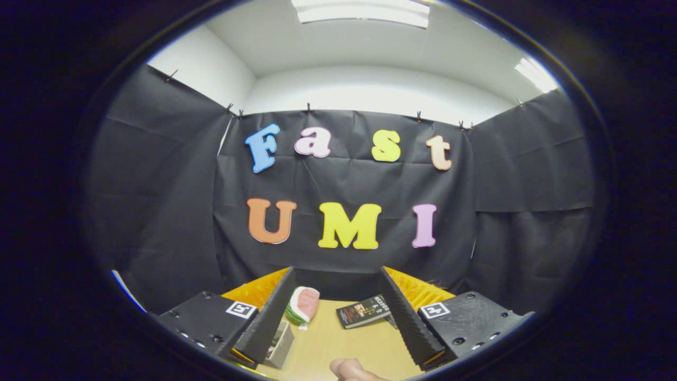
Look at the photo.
d_depth(the spot at (377, 156), the watermelon-slice plush toy near (302, 305)): 0.492 metres
d_depth(the spot at (310, 92), the dark book near (364, 311)): 0.820 metres
d_depth(the spot at (264, 91), the spot at (482, 155)): 0.513 metres
d_depth(the spot at (427, 124), the spot at (363, 244)): 0.199 metres
Distance (the watermelon-slice plush toy near (302, 305), the dark book near (364, 311)): 0.280 metres
the spot at (344, 80) observed depth: 1.416 metres
